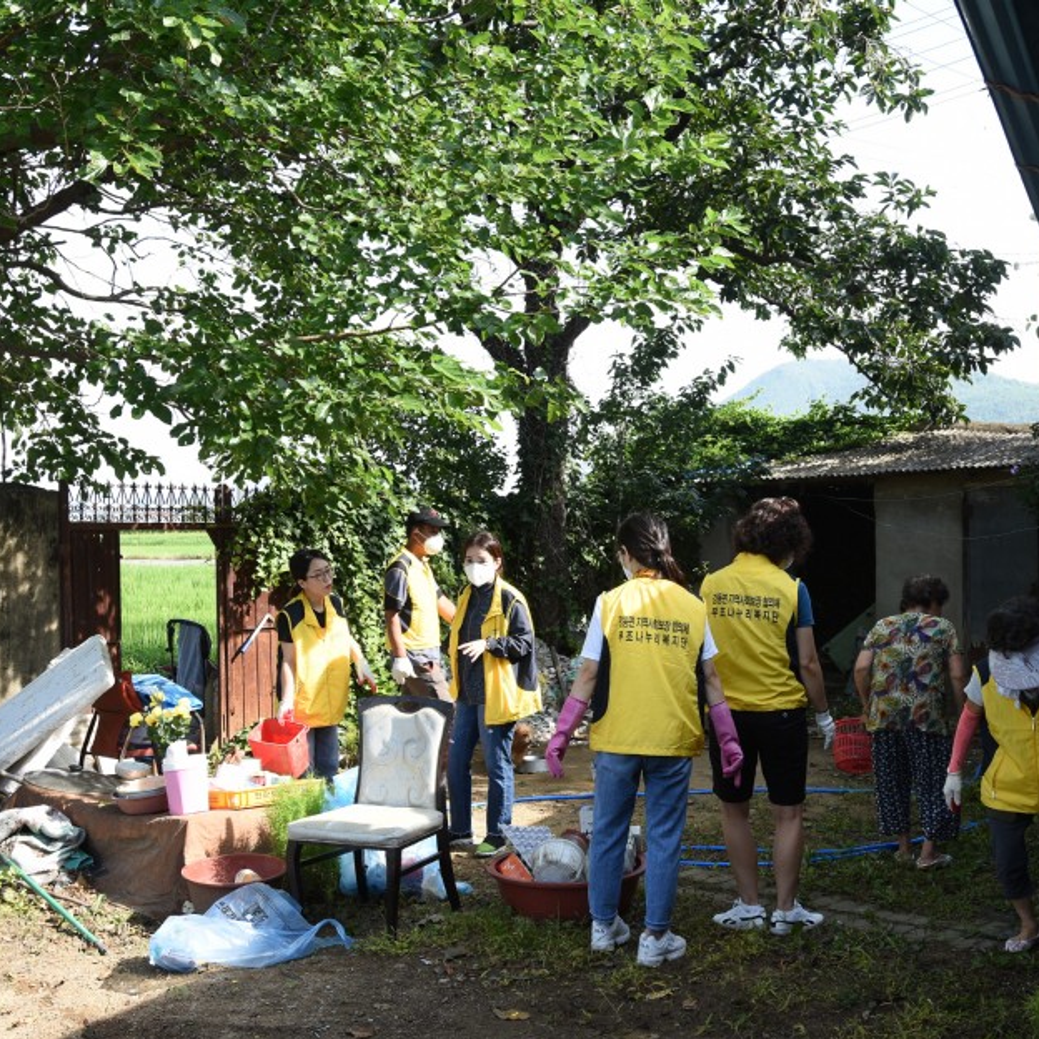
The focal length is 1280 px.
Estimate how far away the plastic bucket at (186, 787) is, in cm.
652.7
